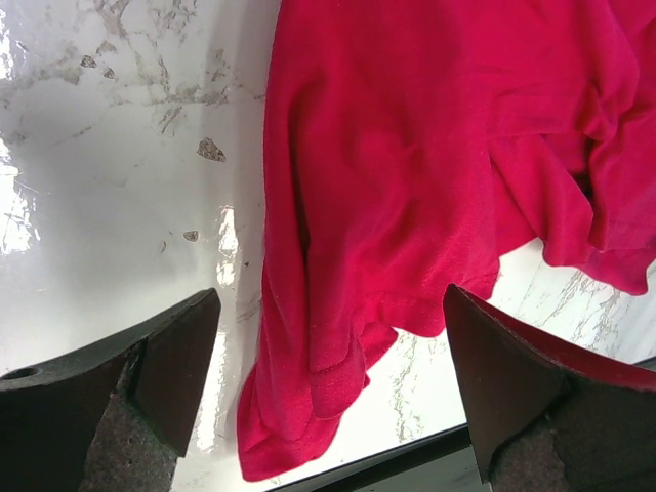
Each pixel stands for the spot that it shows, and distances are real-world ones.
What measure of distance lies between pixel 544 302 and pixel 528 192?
140mm

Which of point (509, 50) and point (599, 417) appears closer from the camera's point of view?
point (599, 417)

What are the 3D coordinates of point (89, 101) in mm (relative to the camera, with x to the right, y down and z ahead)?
(-73, -44, 119)

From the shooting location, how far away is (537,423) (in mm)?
81

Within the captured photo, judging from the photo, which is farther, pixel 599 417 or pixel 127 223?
pixel 127 223

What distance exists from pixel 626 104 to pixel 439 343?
178 millimetres

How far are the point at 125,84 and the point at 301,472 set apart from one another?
25.0 centimetres

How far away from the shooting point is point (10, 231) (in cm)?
12.5

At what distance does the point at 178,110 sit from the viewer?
0.433ft

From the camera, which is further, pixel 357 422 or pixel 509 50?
pixel 357 422

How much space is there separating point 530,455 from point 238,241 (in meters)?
0.123

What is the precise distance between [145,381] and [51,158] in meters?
0.078

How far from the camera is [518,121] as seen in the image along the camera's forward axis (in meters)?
0.194

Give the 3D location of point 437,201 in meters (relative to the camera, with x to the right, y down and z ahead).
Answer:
(0.043, -0.019, 0.167)

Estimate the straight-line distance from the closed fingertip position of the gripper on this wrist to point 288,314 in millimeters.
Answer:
18

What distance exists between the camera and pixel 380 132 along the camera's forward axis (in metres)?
0.146

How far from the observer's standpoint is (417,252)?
0.181m

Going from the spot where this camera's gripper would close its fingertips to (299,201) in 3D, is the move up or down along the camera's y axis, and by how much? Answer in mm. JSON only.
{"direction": "up", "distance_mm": 35}

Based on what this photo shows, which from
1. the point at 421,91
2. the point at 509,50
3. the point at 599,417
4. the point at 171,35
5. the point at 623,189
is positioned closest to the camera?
the point at 599,417

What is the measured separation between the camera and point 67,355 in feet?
0.284

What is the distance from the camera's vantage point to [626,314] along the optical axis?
417 mm

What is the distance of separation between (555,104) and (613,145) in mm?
58

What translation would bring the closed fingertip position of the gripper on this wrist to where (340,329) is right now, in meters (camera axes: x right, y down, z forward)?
(0.004, 0.013, 0.007)

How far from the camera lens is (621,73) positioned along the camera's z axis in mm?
198

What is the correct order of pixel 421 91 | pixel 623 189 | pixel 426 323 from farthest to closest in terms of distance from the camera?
pixel 623 189
pixel 426 323
pixel 421 91

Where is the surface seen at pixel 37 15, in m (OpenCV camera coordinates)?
(-0.078, -0.061, 0.106)

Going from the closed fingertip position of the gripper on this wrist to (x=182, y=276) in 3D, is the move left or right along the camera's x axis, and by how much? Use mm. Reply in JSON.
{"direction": "left", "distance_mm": 59}
